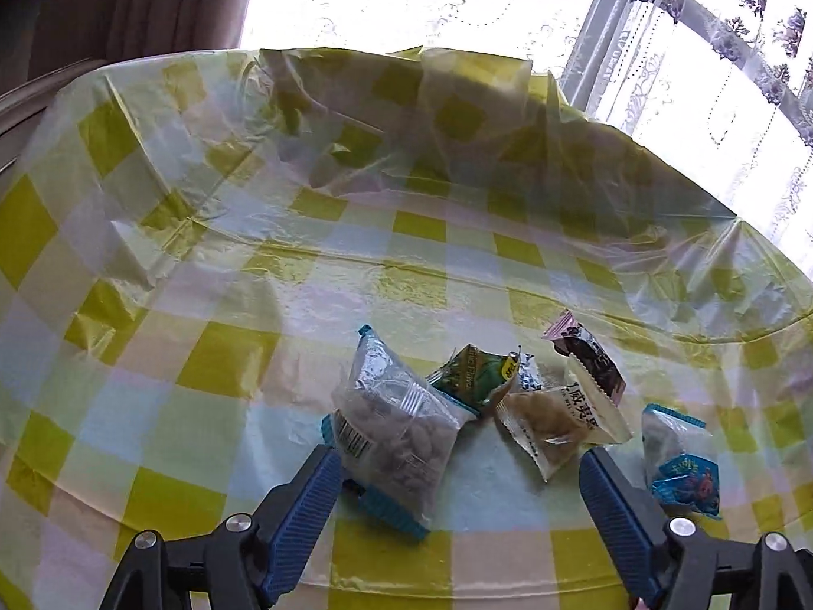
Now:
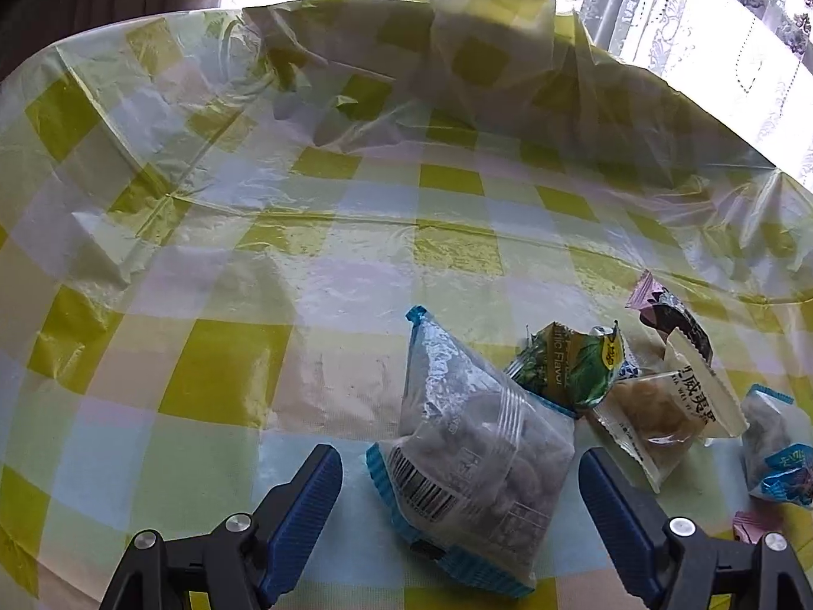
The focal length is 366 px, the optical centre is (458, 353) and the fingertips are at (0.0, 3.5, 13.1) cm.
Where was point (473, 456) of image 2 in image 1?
[381, 415]
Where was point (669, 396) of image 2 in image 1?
[560, 405]
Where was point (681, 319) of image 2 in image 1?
[588, 349]
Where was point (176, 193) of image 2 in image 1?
[195, 217]
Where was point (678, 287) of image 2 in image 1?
[607, 326]
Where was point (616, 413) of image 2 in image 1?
[518, 417]
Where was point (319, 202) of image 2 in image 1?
[309, 239]
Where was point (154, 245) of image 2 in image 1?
[176, 259]
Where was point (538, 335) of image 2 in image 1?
[457, 354]
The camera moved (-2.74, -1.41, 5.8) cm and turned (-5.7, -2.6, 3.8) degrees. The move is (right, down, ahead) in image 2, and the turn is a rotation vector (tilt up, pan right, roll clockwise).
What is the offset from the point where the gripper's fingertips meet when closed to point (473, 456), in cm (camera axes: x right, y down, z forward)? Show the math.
In image 1: (381, 415)
Lens distortion: small
Corrected for the turn = (381, 415) rotated by (5.7, 2.6, -3.8) degrees = (402, 382)
Shift in y = 382 − 456 = -74 px
Pixels from centre = 382 − 353 = 29 px
Depth = (focal length × move down − pixels from centre × move ahead) ÷ shift = (366 × (-1.41) − 29 × 5.8) ÷ (-74) = (-516.06 − 168.2) ÷ (-74) = -684.26 ÷ (-74) = 9.2 cm
Right of the camera = (x − centre x) × depth ÷ focal length = (473 − 458) × 9.2 ÷ 366 = 0.4 cm
Down from the camera = (y − centre y) × depth ÷ focal length = (456 − 353) × 9.2 ÷ 366 = 2.6 cm
From the fingertips = (right, down, depth) − fingertips = (0.4, 2.6, 9.2) − (0.0, 3.5, 13.1) = (0.4, -0.9, -3.9) cm
Between the fingers? maybe
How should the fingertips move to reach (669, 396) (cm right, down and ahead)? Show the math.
In image 1: (560, 405)
Lens distortion: too large to triangulate
Estimated depth ≈ 14.5 cm
Right of the camera ≈ 9.6 cm
Down from the camera ≈ 1.9 cm
From the fingertips = (right, down, depth) − fingertips = (9.6, 1.9, 14.5) − (0.0, 3.5, 13.1) = (9.6, -1.6, 1.4) cm
Between the fingers? no
